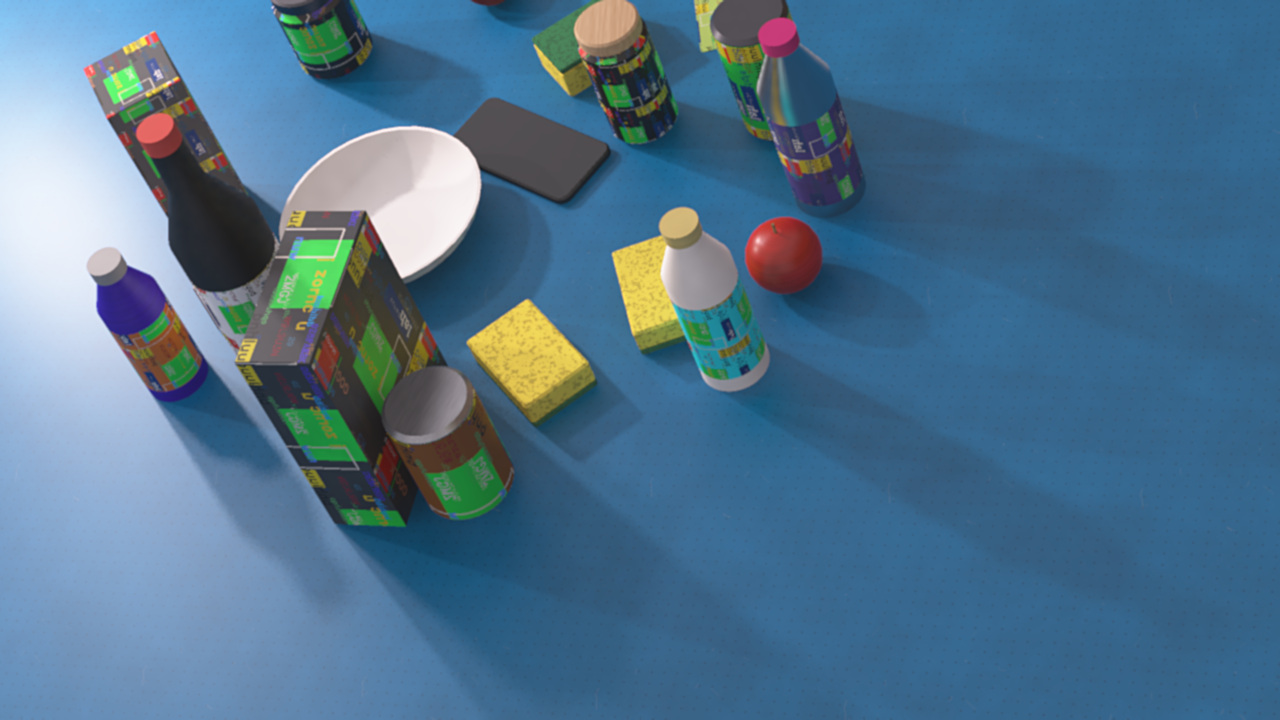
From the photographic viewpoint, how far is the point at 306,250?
2.13 metres

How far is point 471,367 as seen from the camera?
7.547 ft

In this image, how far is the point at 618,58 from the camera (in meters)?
2.32

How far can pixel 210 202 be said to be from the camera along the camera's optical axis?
7.124ft

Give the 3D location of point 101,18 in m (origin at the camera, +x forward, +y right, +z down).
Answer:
(2.711, -0.518, -0.329)

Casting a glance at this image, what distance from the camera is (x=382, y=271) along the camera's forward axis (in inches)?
85.37

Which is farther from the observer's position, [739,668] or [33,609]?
[33,609]

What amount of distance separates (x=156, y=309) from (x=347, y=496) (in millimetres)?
244

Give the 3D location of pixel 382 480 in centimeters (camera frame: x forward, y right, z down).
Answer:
(217.3, -19.9, 9.3)

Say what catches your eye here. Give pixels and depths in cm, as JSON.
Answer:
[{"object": "bowl", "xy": [398, 192], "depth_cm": 244.4}, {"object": "bottle", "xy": [146, 327], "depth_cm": 229.9}]

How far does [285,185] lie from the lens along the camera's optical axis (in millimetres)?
2495

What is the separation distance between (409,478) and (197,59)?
0.60 m

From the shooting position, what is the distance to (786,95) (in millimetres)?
2192

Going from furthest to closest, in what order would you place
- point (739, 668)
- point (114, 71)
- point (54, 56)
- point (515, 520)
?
point (54, 56) → point (114, 71) → point (515, 520) → point (739, 668)

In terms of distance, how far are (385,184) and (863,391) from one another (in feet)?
1.68

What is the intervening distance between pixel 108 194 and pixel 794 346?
0.70 meters

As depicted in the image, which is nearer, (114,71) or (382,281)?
(382,281)

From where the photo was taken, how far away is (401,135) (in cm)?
244.1
